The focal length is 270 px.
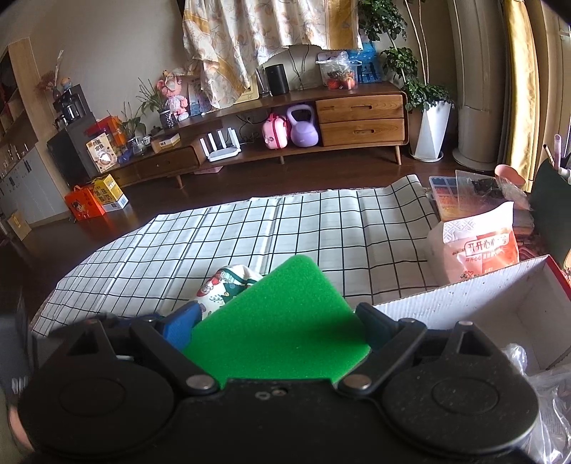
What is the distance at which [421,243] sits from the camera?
36.0 centimetres

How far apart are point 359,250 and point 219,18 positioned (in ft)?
5.457

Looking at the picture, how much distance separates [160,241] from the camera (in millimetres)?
538

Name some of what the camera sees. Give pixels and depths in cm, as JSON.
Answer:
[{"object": "white router", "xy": [224, 155], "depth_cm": 170.5}, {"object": "flat green foam sponge", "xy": [282, 318], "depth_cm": 11.2}, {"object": "white planter", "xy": [431, 125], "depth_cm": 122.8}, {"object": "pink case", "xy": [274, 130], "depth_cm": 147.0}, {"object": "lilac kettlebell", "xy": [303, 127], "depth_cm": 142.8}, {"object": "long wooden sideboard", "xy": [360, 118], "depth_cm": 130.5}]

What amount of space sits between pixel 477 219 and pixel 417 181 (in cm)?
22.4

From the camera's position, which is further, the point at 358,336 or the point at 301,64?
the point at 301,64

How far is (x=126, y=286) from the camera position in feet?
1.490

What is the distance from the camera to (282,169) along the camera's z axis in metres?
1.674

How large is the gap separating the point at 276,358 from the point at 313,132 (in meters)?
1.504

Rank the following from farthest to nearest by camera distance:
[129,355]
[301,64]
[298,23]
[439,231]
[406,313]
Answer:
[301,64] → [298,23] → [439,231] → [406,313] → [129,355]

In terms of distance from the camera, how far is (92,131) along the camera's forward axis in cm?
176.3

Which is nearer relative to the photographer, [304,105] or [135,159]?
[304,105]

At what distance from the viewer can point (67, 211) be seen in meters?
2.232

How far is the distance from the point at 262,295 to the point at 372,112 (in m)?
1.458

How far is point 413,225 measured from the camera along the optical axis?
397 millimetres

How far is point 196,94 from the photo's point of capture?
1.608 metres

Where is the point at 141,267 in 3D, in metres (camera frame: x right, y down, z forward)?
(-0.284, 0.050, 0.491)

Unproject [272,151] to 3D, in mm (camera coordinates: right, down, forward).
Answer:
(-53, -564, 1590)
